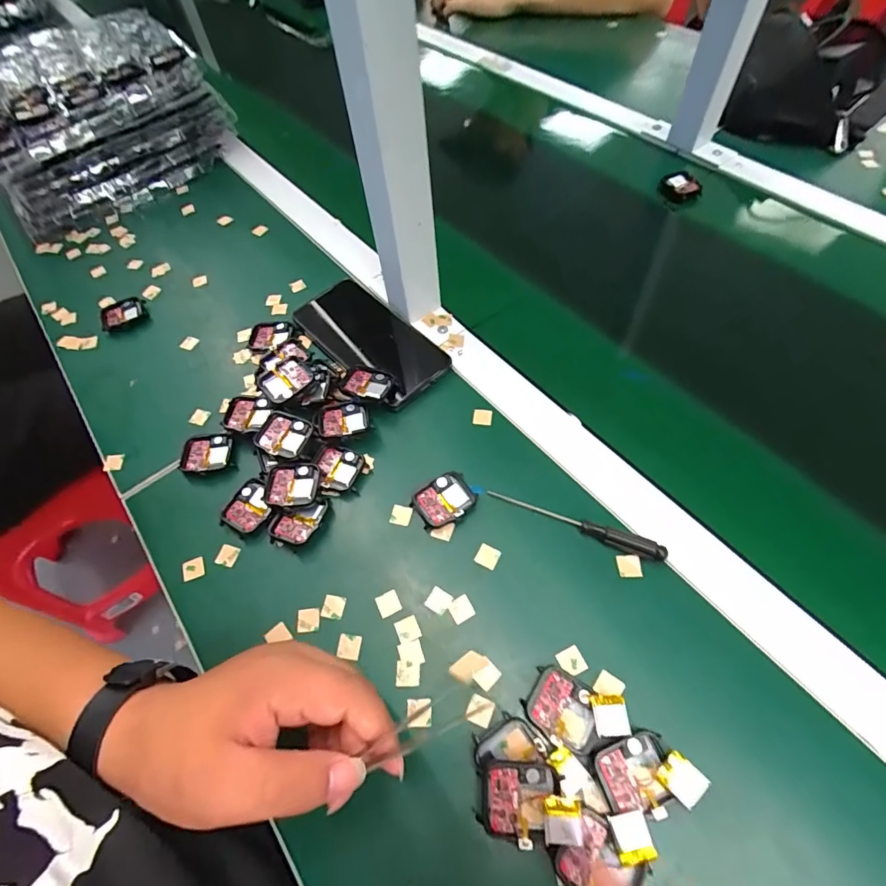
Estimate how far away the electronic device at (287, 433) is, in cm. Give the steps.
Opposite edges: (260, 428), (304, 450)
True size across the line of sight ~ 4.1 cm
Size in the image = sqrt((304 - 260)**2 + (450 - 428)**2) = 49 px
Focal length ~ 460 px
Distance from the camera = focal length * true size / size in the image = 460 * 4.1 / 49 = 38.5 cm
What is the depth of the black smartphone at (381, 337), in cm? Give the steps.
Opposite edges: (318, 296), (429, 387)
True size across the line of sight ~ 14.0 cm
Size in the image = sqrt((429 - 318)**2 + (387 - 296)**2) = 144 px
Distance from the camera = focal length * true size / size in the image = 460 * 14.0 / 144 = 44.7 cm
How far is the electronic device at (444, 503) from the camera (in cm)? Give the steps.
Opposite edges: (421, 518), (467, 484)
True size across the line of sight ~ 4.5 cm
Size in the image = sqrt((467 - 421)**2 + (518 - 484)**2) = 57 px
Distance from the camera = focal length * true size / size in the image = 460 * 4.5 / 57 = 36.3 cm
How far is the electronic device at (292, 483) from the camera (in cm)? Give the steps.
Opposite edges: (265, 485), (319, 485)
True size across the line of sight ~ 4.3 cm
Size in the image = 319 - 265 = 54 px
Distance from the camera = focal length * true size / size in the image = 460 * 4.3 / 54 = 36.6 cm
